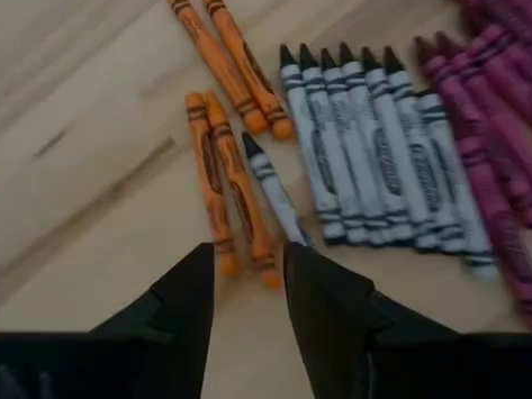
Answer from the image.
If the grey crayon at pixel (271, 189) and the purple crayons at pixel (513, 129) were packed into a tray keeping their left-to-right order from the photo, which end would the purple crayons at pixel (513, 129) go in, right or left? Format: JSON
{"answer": "right"}
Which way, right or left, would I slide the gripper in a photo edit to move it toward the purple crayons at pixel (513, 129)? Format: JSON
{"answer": "right"}
